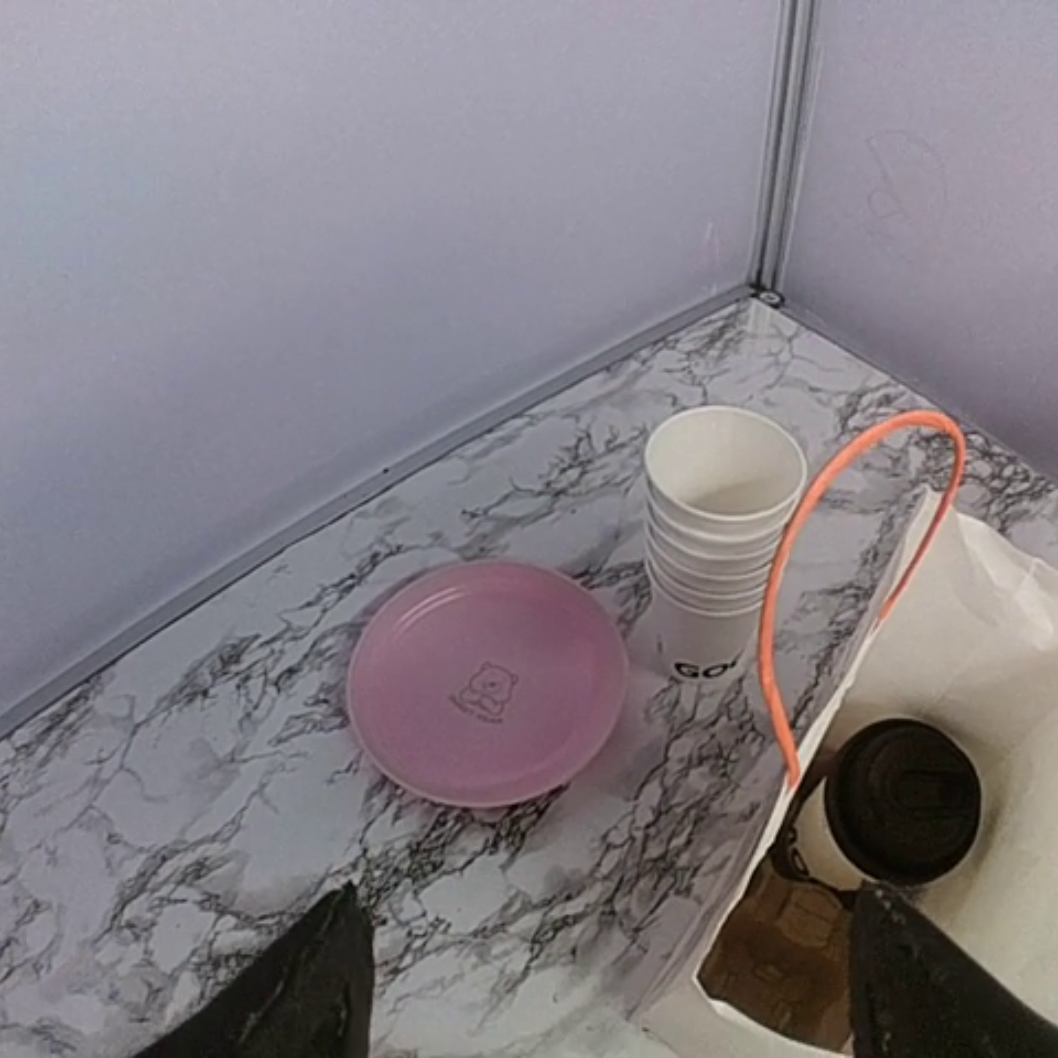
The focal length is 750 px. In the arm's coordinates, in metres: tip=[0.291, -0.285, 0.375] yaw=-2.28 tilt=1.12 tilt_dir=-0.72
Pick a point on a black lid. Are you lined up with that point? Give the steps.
Black lid: pixel (904, 787)
Where the gripper would land if lowered straight down: (600, 1030)
Gap right in the image ~ 0.151 m
Gap up in the image ~ 0.101 m
Image right, in the arm's axes = (cos(yaw), sin(yaw)) = (cos(-2.28), sin(-2.28)) = (-0.651, -0.759)
Image up, in the arm's axes = (-sin(yaw), cos(yaw)) = (0.759, -0.651)
Move = gap right * image right + gap up * image up = 0.151 * (-0.651, -0.759) + 0.101 * (0.759, -0.651) = (-0.022, -0.180) m
Target = tip + move = (0.291, -0.285) + (-0.022, -0.180) = (0.269, -0.465) m
Length of the move = sqrt((-0.022)**2 + (-0.180)**2) = 0.181 m
Lined up (within 0.02 m)? 0.181 >= 0.02, so no
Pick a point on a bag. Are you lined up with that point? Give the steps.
Bag: pixel (997, 651)
Where the gripper would land if lowered straight down: (600, 1030)
Gap right in the image ~ 0.178 m
Gap up in the image ~ 0.135 m
Image right, in the arm's axes = (cos(yaw), sin(yaw)) = (cos(-2.28), sin(-2.28)) = (-0.651, -0.759)
Image up, in the arm's axes = (-sin(yaw), cos(yaw)) = (0.759, -0.651)
Move = gap right * image right + gap up * image up = 0.178 * (-0.651, -0.759) + 0.135 * (0.759, -0.651) = (-0.013, -0.223) m
Target = tip + move = (0.291, -0.285) + (-0.013, -0.223) = (0.278, -0.508) m
Length of the move = sqrt((-0.013)**2 + (-0.223)**2) = 0.223 m
Lined up (within 0.02 m)? 0.223 >= 0.02, so no
